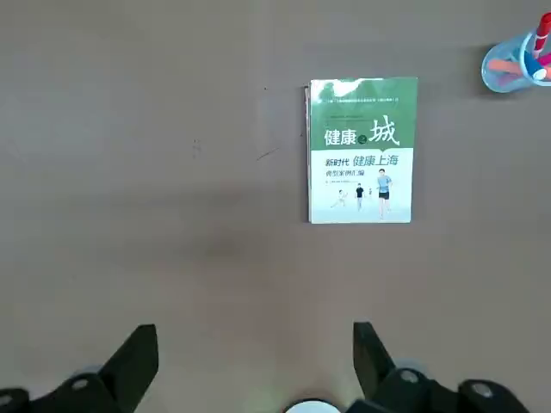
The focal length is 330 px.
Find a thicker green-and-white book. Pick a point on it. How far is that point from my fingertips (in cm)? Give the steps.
Where the fingertips would meet: at (258, 324), depth ≈ 15.6 cm
Thicker green-and-white book: at (362, 151), depth ≈ 56.0 cm
Forward = object depth − fingertip depth = 56.0 − 15.6 = 40.4 cm
Right of the fingertips ≈ 15.3 cm
Down from the fingertips ≈ -15.0 cm
Total distance = √(forward² + right² + down²) = √(40.4² + 15.3² + (-15.0)²) = 45.7 cm
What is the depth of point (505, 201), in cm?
61.4
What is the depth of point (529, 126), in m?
0.587
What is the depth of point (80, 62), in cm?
57.9
